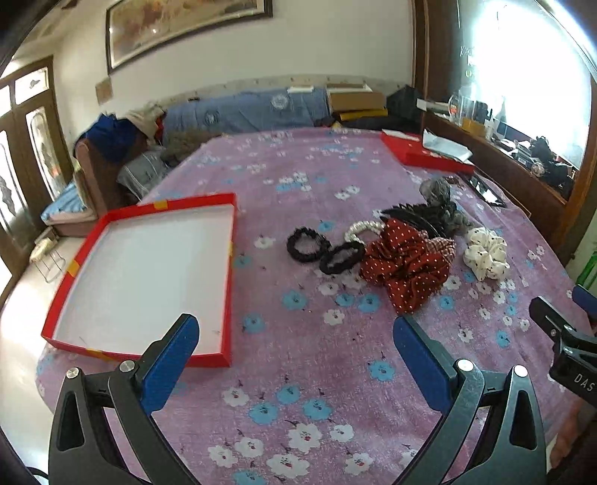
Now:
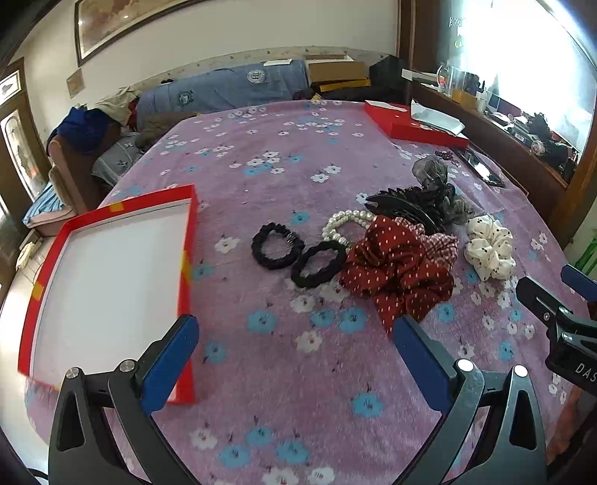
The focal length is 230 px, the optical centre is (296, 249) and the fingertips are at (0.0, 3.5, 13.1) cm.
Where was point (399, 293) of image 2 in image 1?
[407, 278]
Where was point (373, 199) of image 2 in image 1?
[386, 211]
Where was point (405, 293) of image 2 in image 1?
[411, 277]
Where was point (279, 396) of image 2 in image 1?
[307, 359]
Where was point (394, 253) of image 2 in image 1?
[402, 247]
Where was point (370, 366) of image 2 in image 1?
[383, 339]
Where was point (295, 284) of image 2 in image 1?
[323, 272]
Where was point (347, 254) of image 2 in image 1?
[366, 250]
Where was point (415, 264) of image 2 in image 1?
[419, 254]
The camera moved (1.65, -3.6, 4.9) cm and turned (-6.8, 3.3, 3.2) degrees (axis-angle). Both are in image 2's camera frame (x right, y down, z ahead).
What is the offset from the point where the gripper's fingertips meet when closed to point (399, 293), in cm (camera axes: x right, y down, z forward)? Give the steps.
Match in image 1: (407, 278)
Lens distortion: small
Without the rotation = (407, 278) rotated by (6.8, -3.3, -3.2) degrees = (391, 245)
Shift in y = 245 - 293 = -48 px
Pixels from centre = 245 - 249 = -4 px
Depth = (focal length * move down - pixels from centre * move ahead) / shift = (230 * (-3.6) - (-4) * 4.9) / (-48) = (-828 - (-19.6)) / (-48) = -808.4 / (-48) = 16.8 cm
Right of the camera ≈ 8.2 cm
Down from the camera ≈ 3.6 cm
From the fingertips = (right, down, depth) - fingertips = (8.2, 3.6, 16.8) - (0.0, 3.5, 13.1) = (8.2, 0.1, 3.7) cm
Would closing now pinch that exact spot? no
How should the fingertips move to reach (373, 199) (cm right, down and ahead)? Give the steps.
Match in image 1: (386, 211)
Lens distortion: small
Without the rotation = (386, 211) rotated by (6.8, -3.3, -3.2) degrees = (370, 179)
Shift in y = 179 - 199 = -20 px
Pixels from centre = 179 - 249 = -70 px
Depth = (focal length * move down - pixels from centre * move ahead) / shift = (230 * (-3.6) - (-70) * 4.9) / (-20) = (-828 - (-343)) / (-20) = -485 / (-20) = 24.2 cm
Right of the camera ≈ 8.6 cm
Down from the camera ≈ -5.6 cm
From the fingertips = (right, down, depth) - fingertips = (8.6, -5.6, 24.2) - (0.0, 3.5, 13.1) = (8.6, -9.1, 11.1) cm
Would closing now pinch that exact spot? no
